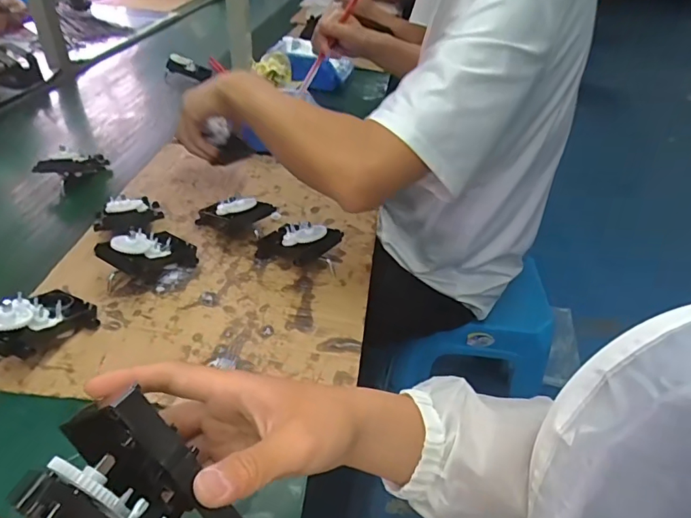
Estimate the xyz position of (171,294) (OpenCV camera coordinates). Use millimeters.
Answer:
(-207, 42, 560)

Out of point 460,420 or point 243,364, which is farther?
point 243,364

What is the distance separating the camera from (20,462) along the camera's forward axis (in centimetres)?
40.9

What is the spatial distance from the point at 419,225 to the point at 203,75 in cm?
76.9

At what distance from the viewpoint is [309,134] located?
20.89 inches

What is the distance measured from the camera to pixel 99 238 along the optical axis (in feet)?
1.973

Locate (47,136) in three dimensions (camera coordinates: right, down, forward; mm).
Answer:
(-758, -312, 1197)

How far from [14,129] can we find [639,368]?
1.289 m

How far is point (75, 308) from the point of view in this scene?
0.521m

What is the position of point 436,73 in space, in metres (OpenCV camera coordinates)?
(0.095, -0.196, 0.495)

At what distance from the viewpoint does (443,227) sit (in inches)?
28.37

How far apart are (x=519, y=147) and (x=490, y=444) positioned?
0.458 metres

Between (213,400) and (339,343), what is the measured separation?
0.242 m

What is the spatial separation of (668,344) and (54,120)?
4.556 ft

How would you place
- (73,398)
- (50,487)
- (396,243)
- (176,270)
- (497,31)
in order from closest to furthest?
1. (50,487)
2. (73,398)
3. (497,31)
4. (176,270)
5. (396,243)

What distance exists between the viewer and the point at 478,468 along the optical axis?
0.330 m

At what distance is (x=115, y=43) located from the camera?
153.9cm

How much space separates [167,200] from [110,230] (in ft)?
0.434

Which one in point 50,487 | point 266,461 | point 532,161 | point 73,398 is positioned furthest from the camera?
point 532,161

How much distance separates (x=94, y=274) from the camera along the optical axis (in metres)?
0.585

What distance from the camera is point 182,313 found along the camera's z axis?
538mm

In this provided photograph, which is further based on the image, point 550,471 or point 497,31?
point 497,31

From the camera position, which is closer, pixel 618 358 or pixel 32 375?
pixel 618 358
